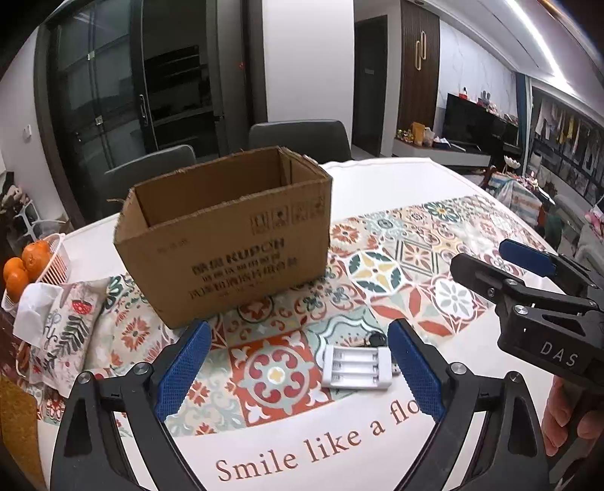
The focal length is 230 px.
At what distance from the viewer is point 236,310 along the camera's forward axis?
287 mm

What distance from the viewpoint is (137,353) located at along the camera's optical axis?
0.23 m

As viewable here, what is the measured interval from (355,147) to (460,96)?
1857 millimetres

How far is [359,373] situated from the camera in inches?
8.44

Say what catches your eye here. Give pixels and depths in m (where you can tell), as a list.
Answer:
- white battery charger (357, 367): 0.221 m
- open cardboard box (227, 242): 0.215 m
- floral tissue pouch (64, 329)

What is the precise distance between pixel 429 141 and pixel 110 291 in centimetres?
294.7

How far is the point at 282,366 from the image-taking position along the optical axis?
0.23 m

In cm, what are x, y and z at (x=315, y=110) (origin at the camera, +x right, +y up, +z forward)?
(10.4, 92.1, 125.2)

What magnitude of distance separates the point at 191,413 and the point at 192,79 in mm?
3443

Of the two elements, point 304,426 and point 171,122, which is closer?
point 304,426

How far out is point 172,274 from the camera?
8.16 inches

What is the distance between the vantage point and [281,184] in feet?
1.18

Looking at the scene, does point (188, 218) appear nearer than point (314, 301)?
Yes

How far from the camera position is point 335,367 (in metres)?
0.22

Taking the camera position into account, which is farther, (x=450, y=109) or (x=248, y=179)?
(x=450, y=109)

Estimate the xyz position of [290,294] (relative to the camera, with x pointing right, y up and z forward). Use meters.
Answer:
(-0.012, -0.050, 0.305)

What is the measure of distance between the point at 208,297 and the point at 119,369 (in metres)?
0.17

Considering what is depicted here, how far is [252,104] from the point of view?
3.872 ft
